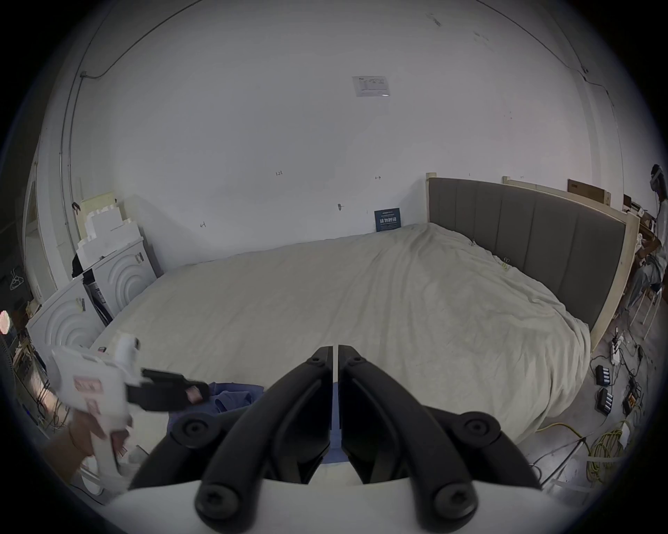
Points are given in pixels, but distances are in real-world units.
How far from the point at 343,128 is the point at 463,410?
1.356 metres

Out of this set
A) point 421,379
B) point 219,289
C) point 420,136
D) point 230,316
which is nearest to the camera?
point 421,379

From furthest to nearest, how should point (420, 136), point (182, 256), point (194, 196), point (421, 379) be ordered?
point (182, 256)
point (194, 196)
point (420, 136)
point (421, 379)

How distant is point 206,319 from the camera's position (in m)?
0.588

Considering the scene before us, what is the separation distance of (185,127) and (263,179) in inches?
30.48

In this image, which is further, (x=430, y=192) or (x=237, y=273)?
(x=430, y=192)

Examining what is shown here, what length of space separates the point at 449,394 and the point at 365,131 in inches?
51.55

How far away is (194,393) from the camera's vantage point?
7.21 inches

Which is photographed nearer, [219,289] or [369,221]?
[219,289]

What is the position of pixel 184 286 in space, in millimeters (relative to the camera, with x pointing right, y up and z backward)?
(-807, -106, -869)

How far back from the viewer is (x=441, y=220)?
99.6 centimetres

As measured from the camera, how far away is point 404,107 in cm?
95.3

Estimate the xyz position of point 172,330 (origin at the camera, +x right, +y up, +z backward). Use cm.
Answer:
(-59.1, -23.2, -54.1)

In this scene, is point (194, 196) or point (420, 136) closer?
point (420, 136)

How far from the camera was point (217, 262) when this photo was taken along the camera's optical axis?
3.725 feet

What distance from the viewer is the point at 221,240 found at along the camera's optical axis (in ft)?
4.104

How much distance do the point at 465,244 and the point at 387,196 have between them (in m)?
0.644

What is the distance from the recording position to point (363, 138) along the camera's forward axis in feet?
3.429

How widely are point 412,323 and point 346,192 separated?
3.143ft

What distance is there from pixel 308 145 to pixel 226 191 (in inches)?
23.92

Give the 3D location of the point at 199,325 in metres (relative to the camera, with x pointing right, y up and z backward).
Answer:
(-0.463, -0.201, -0.562)

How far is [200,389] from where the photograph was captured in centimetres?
19.8

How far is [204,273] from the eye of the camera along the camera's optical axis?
39.61 inches
